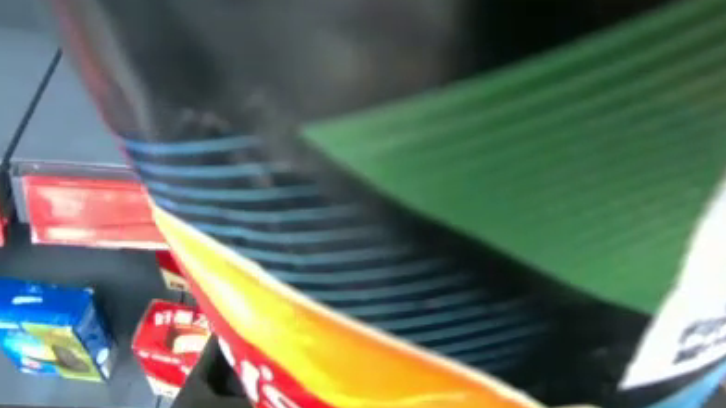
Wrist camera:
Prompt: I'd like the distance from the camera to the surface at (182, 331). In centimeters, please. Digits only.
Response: 57.8

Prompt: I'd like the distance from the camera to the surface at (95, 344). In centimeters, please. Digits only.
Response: 61.1

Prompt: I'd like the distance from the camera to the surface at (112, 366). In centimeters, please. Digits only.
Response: 65.5

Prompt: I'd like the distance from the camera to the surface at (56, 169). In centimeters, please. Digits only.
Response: 32.3

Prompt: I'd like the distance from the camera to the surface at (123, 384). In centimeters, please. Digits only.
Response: 65.0

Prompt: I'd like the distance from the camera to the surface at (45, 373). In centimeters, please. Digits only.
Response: 64.6

